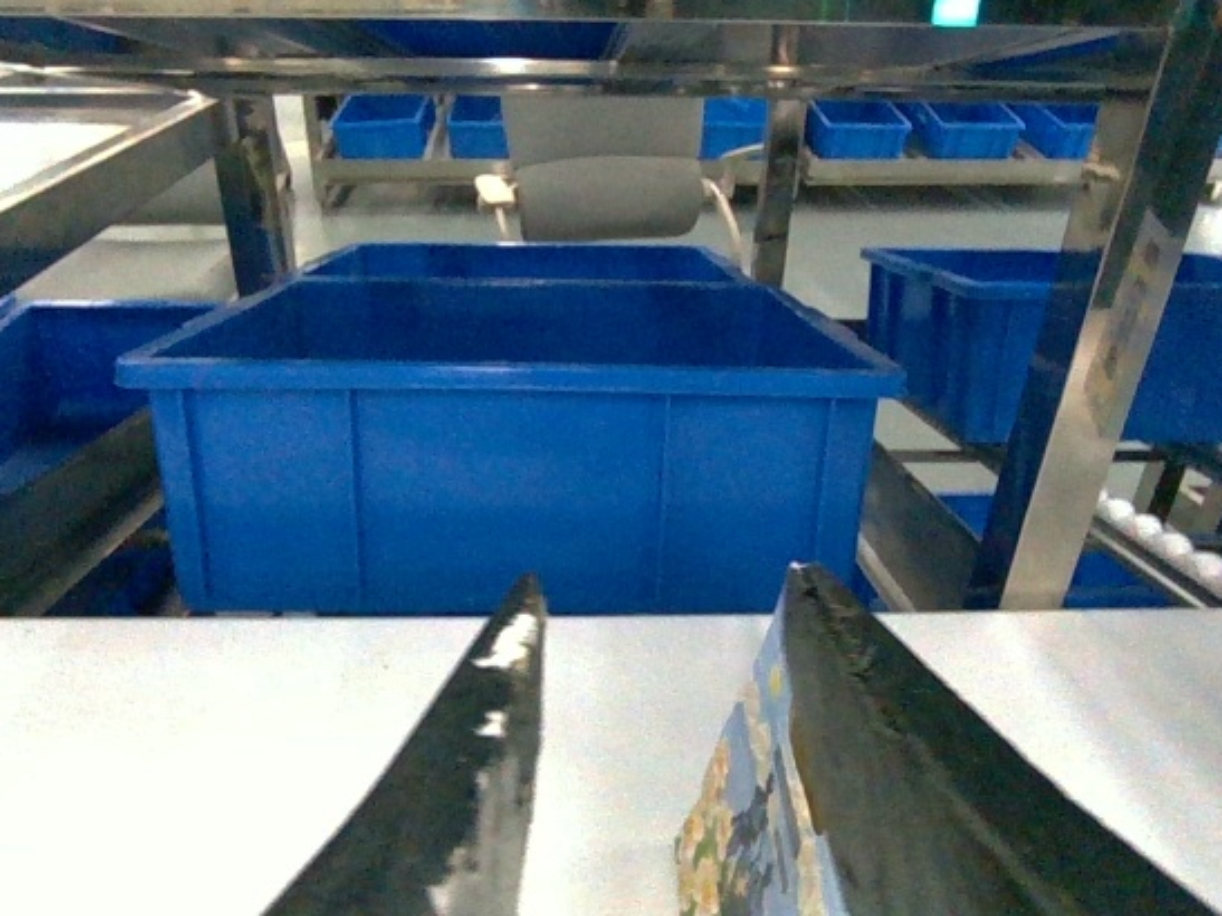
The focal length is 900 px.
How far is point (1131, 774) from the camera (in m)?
0.418
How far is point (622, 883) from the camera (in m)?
0.366
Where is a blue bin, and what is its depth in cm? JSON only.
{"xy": [380, 445], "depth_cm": 53.7}
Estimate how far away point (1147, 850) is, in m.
0.385
